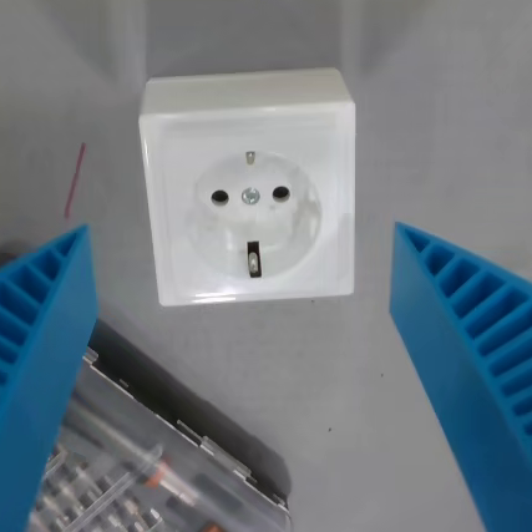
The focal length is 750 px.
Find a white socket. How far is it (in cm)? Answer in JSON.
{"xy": [248, 152], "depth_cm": 21.3}
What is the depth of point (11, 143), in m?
0.260
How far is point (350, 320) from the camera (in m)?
0.291
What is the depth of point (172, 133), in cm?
21.0
